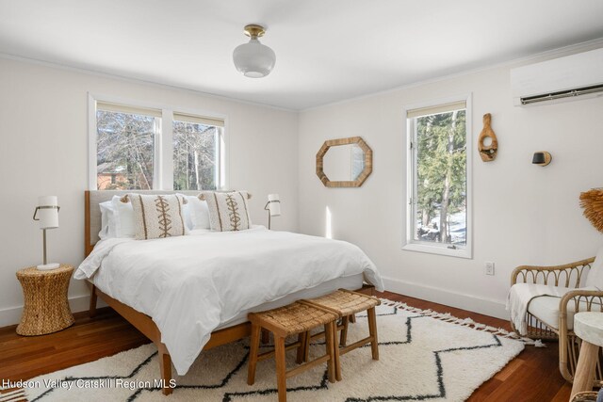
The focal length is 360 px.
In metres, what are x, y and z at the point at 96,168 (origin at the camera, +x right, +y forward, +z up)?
(-2.08, 3.70, 0.33)

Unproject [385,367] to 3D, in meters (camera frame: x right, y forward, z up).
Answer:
(0.56, 2.44, -1.12)

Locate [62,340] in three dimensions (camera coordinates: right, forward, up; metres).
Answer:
(-1.92, 2.92, -1.12)

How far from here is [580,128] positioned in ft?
9.69

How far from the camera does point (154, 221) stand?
338 cm

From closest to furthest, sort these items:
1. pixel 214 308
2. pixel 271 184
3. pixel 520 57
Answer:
pixel 214 308 → pixel 520 57 → pixel 271 184

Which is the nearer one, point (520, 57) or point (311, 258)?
point (311, 258)

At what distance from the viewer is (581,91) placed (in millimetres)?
2777

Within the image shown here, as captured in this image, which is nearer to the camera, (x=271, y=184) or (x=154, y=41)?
(x=154, y=41)

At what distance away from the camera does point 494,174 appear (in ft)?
11.4

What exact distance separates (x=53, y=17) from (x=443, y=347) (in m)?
3.65

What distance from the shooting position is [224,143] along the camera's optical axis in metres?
4.66

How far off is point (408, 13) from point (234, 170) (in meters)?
2.91

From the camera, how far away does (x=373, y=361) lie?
2.54 metres

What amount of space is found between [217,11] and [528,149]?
2818mm

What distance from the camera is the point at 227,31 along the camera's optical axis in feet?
8.98

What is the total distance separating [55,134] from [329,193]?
3212 mm

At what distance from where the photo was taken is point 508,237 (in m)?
3.38

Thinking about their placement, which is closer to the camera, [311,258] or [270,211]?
[311,258]

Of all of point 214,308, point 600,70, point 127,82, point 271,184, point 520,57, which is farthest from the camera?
point 271,184

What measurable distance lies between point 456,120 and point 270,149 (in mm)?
2458

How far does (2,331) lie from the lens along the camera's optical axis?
10.1 ft

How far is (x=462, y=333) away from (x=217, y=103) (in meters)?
3.69
